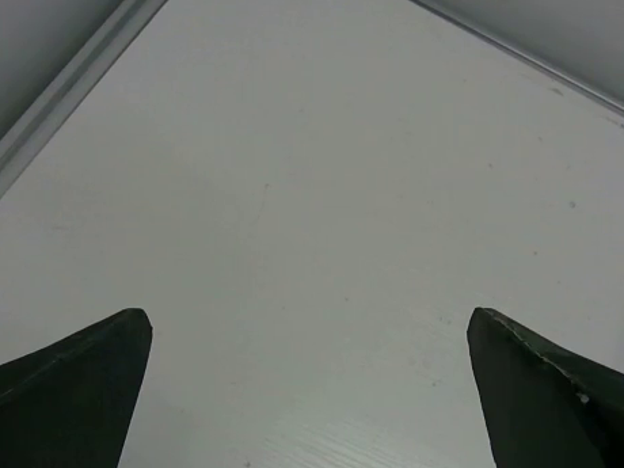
I need to know if the surface at (278, 425) is closer than 0.8 m to the camera. Write 1 for yes and 0 for no.
Answer: 1
Guess how far the surface at (334, 312) is from the lens. Give it in m.
Answer: 0.441 m
How far is the surface at (522, 352) located from the surface at (122, 41)? Give it in m.
Answer: 0.508 m
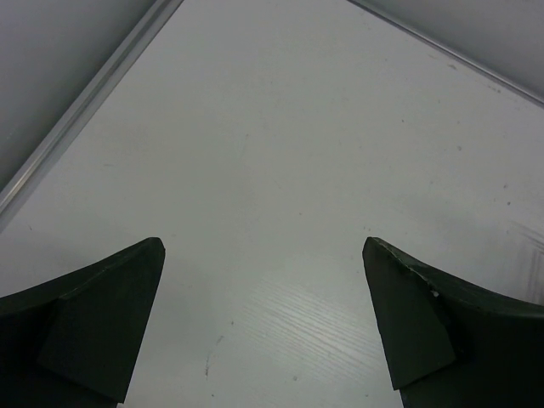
I need to know if the surface at (297, 155) is closer than 0.2 m to the camera. Write 1 for yes and 0 for no.
Answer: 0
Guess how far the surface at (375, 82) is from the lens. Give it in m.
Answer: 0.506 m
How far is the surface at (305, 135) located from the surface at (82, 168)? Give it in m.
Answer: 0.281 m
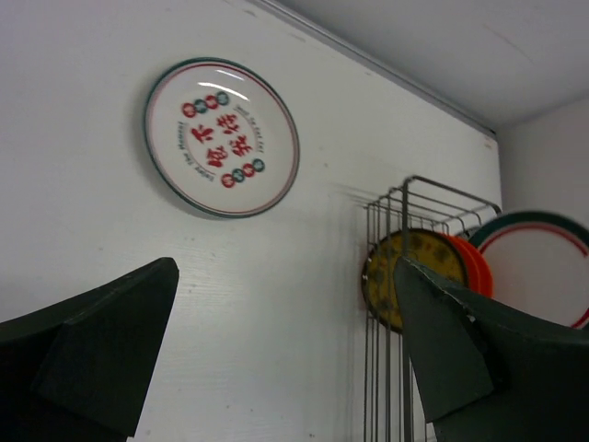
I need to know if the surface at (184, 187) is closer than 0.3 m to the camera. Write 1 for yes and 0 for no.
Answer: 0
Guess how far the surface at (84, 306) is from the lens. Give it in m.
Answer: 0.093 m
How far is the surface at (513, 61) located from the surface at (168, 67)? Give it in m.
Answer: 0.638 m
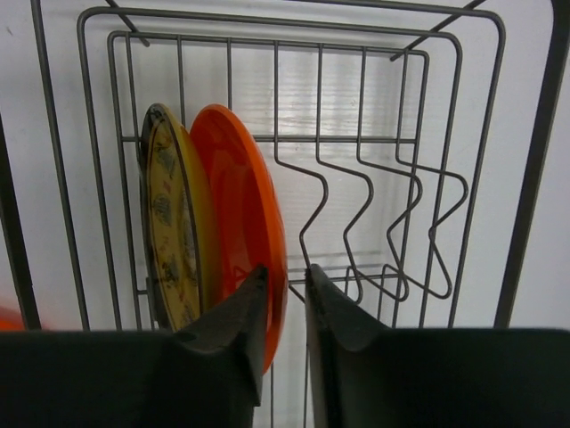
I need to know if the surface at (317, 294) is closer than 0.19 m to the camera. Write 1 for yes and 0 for no.
Answer: 1
Guess how far the surface at (133, 162) is from the lens. Give it in m.
Answer: 0.246 m
How far is the surface at (133, 162) located from the surface at (305, 264)? Give it in m.
Answer: 0.153 m
